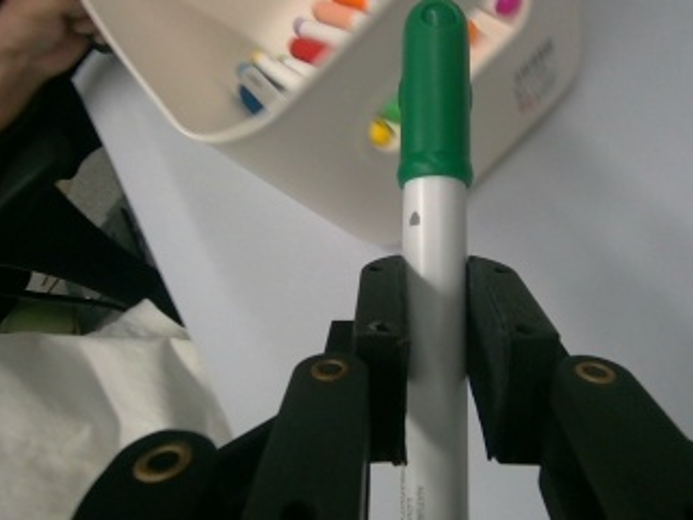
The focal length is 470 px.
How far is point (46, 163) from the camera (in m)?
0.431
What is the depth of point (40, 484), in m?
0.345
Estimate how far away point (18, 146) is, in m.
0.446
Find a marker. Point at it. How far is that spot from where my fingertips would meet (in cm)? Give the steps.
Where the fingertips would meet: pixel (424, 287), depth ≈ 11.2 cm
Marker: pixel (434, 172), depth ≈ 9.4 cm
Forward = object depth - fingertip depth = 9.4 - 11.2 = -1.8 cm
Right of the fingertips ≈ 0.1 cm
Down from the fingertips ≈ -2.4 cm
Total distance = √(forward² + right² + down²) = √((-1.8)² + 0.1² + (-2.4)²) = 3.0 cm
